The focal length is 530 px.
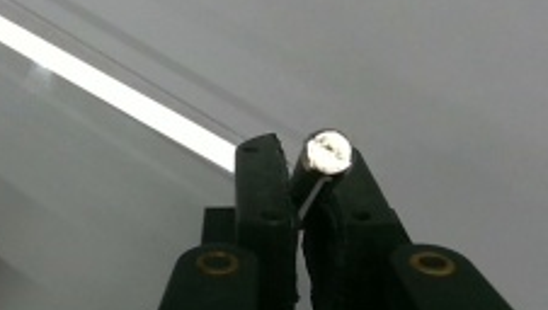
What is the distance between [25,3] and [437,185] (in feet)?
0.45

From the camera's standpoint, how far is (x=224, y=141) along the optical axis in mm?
151

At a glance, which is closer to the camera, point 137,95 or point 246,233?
point 246,233

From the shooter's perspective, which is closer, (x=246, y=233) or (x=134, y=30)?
(x=246, y=233)

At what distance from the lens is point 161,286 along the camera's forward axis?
0.14 m

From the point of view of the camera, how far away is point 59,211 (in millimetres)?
139

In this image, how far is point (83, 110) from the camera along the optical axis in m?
0.15

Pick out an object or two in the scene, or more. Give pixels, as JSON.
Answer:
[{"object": "silver stud", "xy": [328, 148]}]

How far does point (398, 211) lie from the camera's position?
149 millimetres

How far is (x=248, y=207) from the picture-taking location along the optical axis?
3.26 inches

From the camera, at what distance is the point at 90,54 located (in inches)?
6.16

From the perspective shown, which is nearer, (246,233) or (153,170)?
(246,233)

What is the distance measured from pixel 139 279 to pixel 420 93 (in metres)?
0.10

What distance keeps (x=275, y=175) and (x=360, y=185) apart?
0.01 meters

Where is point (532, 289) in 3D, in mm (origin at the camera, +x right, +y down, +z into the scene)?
(69, 36, 145)

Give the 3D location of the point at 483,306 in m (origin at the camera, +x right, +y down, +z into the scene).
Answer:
(0.025, 0.018, 0.065)

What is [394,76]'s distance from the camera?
0.17 metres

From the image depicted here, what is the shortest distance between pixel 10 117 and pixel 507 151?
0.14 metres
